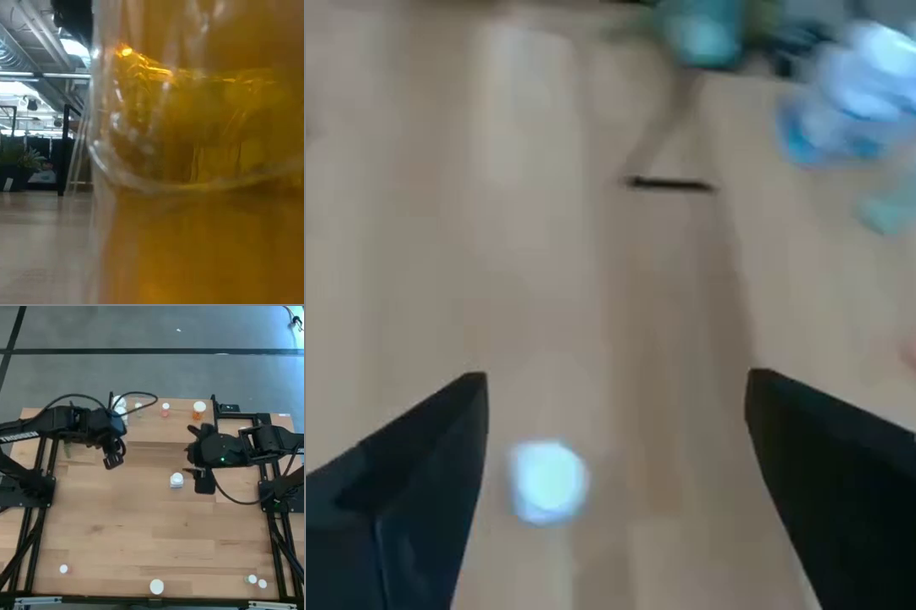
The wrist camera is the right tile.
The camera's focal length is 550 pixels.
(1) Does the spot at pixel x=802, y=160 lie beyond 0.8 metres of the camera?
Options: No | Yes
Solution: No
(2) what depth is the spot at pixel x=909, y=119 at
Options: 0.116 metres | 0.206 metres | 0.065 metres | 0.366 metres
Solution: 0.366 metres
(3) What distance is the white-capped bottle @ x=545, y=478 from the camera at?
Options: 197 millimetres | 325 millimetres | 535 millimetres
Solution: 325 millimetres
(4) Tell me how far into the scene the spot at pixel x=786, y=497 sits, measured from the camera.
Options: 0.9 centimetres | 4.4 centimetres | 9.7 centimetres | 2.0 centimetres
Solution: 9.7 centimetres
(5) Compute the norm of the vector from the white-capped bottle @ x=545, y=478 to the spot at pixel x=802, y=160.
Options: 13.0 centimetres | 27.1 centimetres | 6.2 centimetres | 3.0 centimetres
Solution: 27.1 centimetres
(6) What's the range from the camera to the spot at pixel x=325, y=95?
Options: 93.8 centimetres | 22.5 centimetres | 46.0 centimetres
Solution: 46.0 centimetres
